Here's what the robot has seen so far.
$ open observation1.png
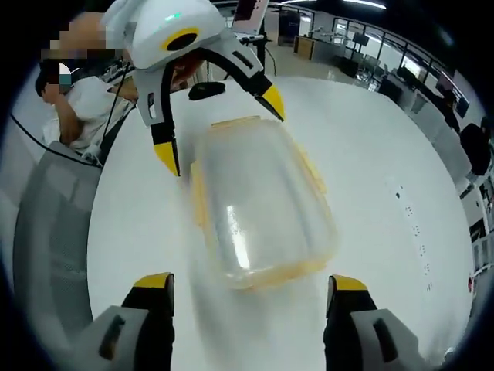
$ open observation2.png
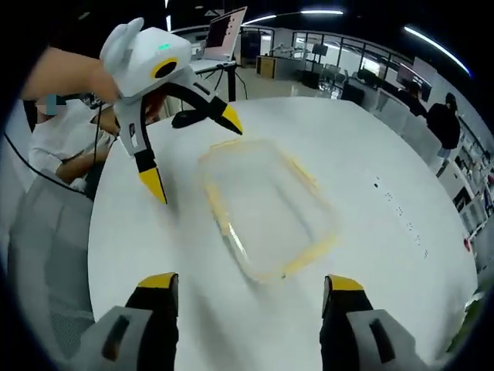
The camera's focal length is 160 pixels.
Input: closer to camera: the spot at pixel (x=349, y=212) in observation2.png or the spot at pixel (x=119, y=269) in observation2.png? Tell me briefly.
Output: the spot at pixel (x=119, y=269) in observation2.png
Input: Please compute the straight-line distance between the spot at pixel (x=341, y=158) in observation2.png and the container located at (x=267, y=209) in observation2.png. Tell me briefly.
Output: Roughly 0.232 meters.
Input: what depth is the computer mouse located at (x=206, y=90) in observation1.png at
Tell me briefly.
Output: Close to 0.348 meters.
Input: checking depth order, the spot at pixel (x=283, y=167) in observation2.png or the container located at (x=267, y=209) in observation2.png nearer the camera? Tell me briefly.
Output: The container located at (x=267, y=209) in observation2.png.
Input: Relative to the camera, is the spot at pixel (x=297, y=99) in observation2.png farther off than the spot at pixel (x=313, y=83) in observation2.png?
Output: no
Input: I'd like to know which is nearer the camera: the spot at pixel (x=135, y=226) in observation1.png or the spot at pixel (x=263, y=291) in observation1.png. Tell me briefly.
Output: Going with the spot at pixel (x=263, y=291) in observation1.png.
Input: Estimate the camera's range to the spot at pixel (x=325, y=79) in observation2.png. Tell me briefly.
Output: 3.272 meters, roughly.
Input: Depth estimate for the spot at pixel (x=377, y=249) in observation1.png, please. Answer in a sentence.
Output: Its depth is about 0.171 meters.
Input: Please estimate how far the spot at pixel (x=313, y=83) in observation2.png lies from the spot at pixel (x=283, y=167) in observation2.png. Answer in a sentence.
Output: It comes to 4.640 meters.
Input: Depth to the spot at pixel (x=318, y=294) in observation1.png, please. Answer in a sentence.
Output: That's 0.154 meters.
